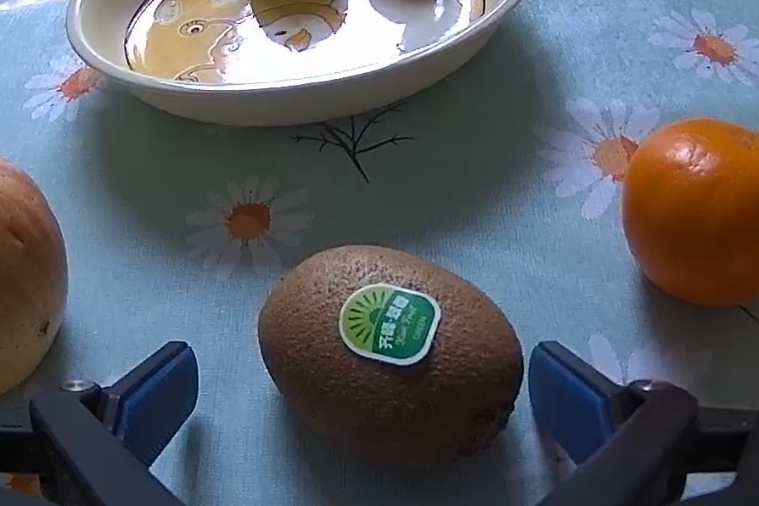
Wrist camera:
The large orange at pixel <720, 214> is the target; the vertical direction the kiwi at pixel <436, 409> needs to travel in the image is up.
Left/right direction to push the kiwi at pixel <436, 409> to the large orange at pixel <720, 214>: right.
